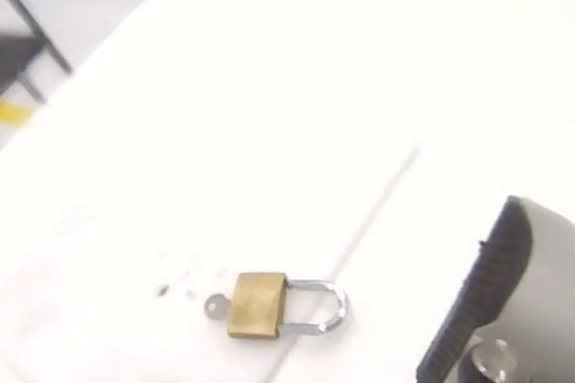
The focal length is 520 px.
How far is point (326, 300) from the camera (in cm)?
33.1
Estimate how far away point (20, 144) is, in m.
0.61
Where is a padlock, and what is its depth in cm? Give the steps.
Position in the image: (254, 312)
Opposite edges: (205, 305), (347, 305)
Apparent size = 347 − 205 = 142 px
Physical size ≈ 9.8 cm
Distance from the camera = focal length × physical size / apparent size = 520 × 9.8 / 142 = 35.9 cm
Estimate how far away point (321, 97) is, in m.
0.45
